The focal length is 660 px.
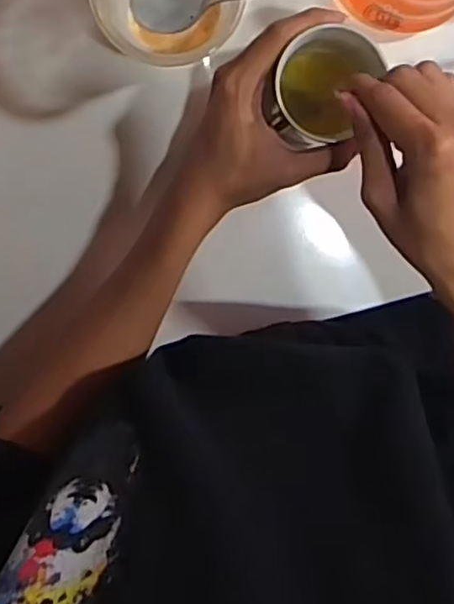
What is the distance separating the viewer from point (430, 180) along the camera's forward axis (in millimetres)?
320

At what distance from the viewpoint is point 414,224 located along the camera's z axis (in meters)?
0.343

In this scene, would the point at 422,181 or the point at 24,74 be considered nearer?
the point at 422,181

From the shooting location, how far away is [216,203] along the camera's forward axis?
0.425 m

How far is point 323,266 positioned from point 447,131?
198mm

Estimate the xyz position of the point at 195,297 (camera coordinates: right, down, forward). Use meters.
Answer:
(-0.023, -0.004, 0.493)

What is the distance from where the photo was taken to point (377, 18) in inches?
17.42

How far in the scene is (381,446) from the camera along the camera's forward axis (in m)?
0.334

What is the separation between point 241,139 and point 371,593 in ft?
0.842

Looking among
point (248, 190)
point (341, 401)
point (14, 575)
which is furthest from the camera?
point (248, 190)

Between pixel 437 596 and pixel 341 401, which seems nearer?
pixel 437 596

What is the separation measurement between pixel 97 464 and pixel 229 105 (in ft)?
0.714

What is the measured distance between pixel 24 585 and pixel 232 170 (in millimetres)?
248

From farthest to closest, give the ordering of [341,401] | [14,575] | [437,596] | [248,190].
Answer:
[248,190]
[341,401]
[14,575]
[437,596]

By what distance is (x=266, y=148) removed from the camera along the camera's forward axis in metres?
0.401

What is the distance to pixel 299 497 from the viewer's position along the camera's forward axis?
0.304 metres

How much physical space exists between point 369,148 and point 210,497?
0.194m

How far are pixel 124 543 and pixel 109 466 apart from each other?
5.0cm

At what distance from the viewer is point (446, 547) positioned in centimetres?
28.9

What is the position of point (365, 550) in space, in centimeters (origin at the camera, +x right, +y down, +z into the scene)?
(5.7, 10.0, 28.1)

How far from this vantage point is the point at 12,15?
45.9cm

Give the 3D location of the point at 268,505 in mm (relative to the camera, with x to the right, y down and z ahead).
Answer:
(19, 88, 300)

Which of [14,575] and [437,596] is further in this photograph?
[14,575]
